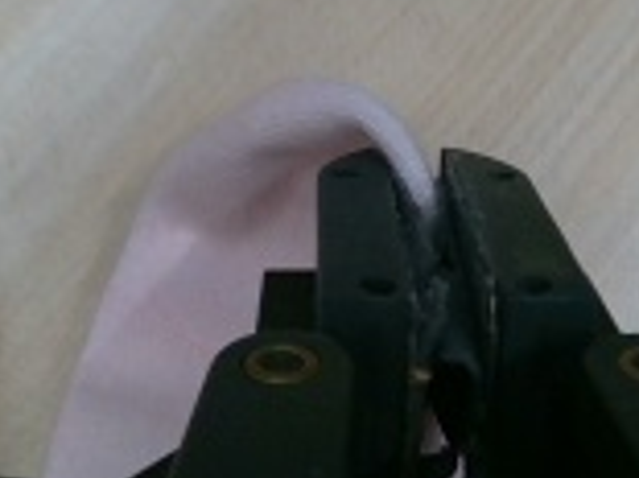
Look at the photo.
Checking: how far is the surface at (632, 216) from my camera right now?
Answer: The distance from the camera to the surface at (632, 216) is 0.134 m.
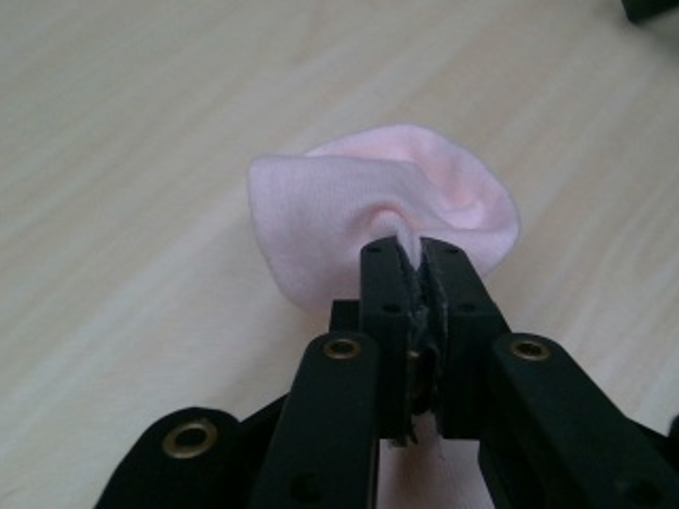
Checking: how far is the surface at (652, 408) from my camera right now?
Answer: The distance from the camera to the surface at (652, 408) is 0.148 m.
